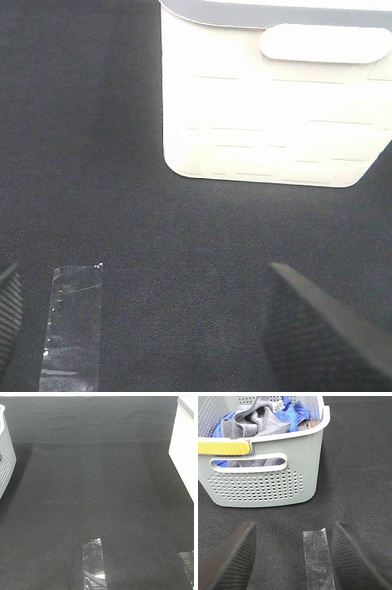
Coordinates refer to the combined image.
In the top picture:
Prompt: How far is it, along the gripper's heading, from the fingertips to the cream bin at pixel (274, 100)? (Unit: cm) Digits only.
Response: 23.2

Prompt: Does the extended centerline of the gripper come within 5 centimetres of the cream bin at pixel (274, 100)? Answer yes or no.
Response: No.

